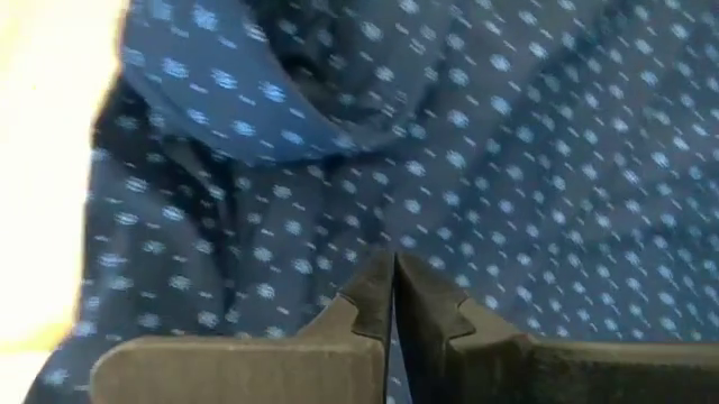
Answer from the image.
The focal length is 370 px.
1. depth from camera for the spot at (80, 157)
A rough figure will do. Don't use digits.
One hundred forty-five millimetres
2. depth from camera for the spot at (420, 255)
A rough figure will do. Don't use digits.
One hundred sixty-four millimetres
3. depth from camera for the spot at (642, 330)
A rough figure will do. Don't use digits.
One hundred eighty-eight millimetres
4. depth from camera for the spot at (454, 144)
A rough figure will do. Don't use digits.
One hundred fifty-six millimetres
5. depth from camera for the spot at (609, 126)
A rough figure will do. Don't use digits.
One hundred sixty-six millimetres
